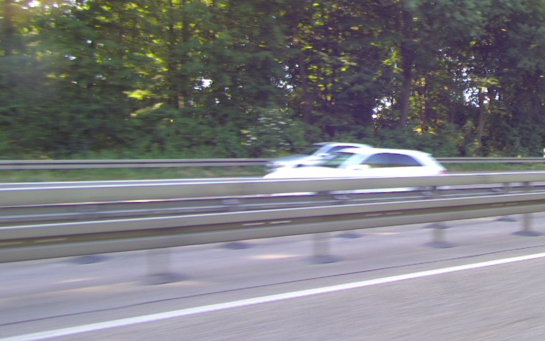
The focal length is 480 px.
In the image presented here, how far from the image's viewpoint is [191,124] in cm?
2369

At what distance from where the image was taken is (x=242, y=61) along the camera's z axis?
924 inches

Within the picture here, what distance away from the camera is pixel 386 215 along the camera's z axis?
20.9 ft

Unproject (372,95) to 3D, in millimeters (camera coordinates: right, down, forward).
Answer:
(6179, -4414, 28987)

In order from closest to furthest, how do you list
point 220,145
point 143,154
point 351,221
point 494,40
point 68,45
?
1. point 351,221
2. point 68,45
3. point 143,154
4. point 220,145
5. point 494,40

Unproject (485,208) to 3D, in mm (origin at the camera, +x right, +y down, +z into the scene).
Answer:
(3246, 576, 7000)

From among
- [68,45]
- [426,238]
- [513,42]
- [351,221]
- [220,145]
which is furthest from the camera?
[513,42]

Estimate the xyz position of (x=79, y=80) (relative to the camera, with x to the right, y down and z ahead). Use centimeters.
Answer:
(-768, -354, 2092)

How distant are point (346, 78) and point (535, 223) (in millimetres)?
17834

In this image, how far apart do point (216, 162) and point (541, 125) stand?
24867 millimetres

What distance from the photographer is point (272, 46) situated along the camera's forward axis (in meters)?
24.1

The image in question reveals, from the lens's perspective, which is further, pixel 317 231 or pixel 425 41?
pixel 425 41

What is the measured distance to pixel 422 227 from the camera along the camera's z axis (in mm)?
8568

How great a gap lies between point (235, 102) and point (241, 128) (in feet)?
5.22

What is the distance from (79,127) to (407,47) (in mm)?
18400

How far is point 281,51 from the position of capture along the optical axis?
2393 cm

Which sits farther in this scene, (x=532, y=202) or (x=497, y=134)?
(x=497, y=134)

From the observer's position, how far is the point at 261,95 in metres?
24.7

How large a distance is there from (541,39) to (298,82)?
14.1 m

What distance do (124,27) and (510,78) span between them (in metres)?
22.3

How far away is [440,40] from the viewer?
999 inches

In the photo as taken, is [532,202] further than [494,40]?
No

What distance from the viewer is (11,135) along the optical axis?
21.1 meters
